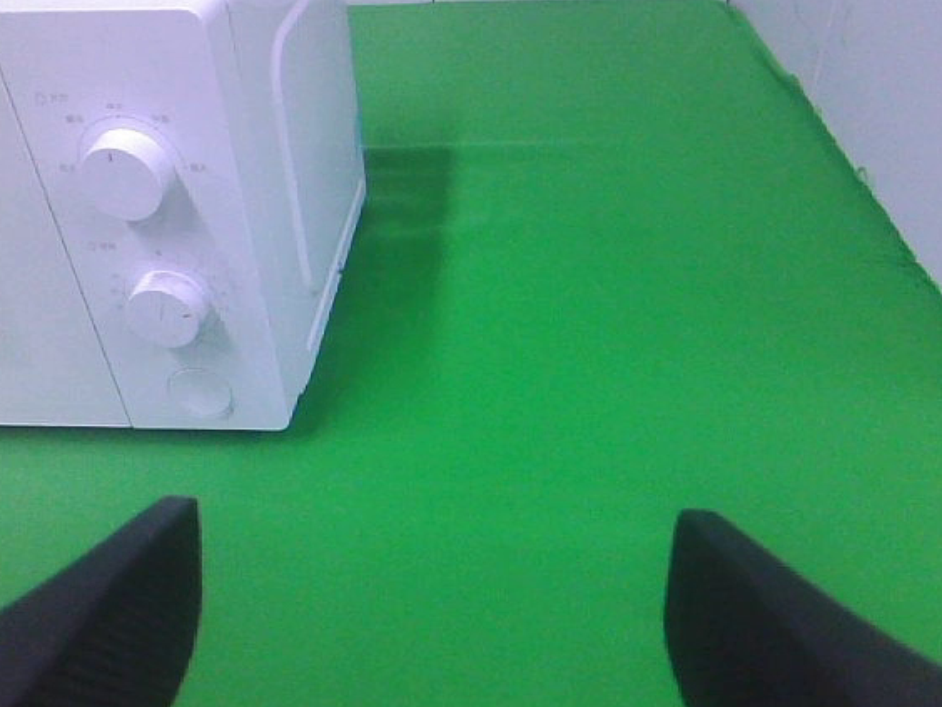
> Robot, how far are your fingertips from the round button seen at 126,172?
11.7 in.
